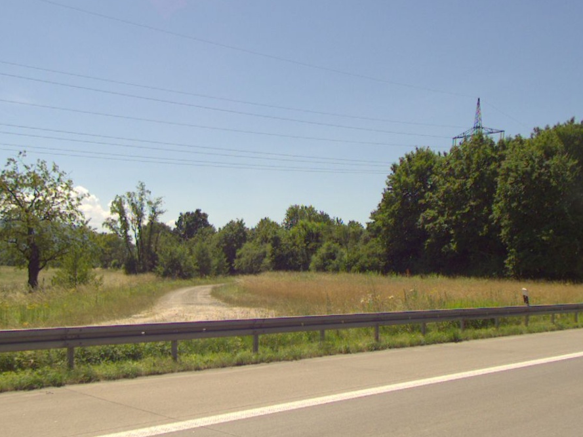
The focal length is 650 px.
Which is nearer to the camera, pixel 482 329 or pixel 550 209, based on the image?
pixel 482 329

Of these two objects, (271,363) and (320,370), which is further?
(271,363)

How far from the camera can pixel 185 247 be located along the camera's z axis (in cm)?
7694

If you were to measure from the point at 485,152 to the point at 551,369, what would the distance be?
216 feet

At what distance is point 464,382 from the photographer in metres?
9.64

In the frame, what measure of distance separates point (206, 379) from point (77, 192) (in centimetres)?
3770

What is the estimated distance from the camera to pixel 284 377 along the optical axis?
9.67 m

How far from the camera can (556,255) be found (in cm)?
6137

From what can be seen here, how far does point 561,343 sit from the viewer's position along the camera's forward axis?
15550mm

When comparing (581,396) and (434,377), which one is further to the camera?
(434,377)

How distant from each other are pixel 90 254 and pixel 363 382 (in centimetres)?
3458

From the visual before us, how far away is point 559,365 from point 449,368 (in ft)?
6.81

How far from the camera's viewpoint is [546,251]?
6180cm

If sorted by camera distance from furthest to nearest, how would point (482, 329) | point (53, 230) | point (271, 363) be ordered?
1. point (53, 230)
2. point (482, 329)
3. point (271, 363)

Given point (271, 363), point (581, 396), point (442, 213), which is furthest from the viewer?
point (442, 213)

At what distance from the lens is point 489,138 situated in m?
76.8

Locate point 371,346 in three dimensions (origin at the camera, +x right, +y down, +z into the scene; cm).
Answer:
(168, 266, 1416)

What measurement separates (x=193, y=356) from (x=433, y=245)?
6802 cm

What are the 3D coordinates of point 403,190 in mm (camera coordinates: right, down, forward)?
(13255, -3121, 81862)

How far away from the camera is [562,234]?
6018cm

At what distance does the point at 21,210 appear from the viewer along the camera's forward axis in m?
39.4

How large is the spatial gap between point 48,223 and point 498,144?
50090mm

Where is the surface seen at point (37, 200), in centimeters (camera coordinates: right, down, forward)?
(-1684, -119, 4164)
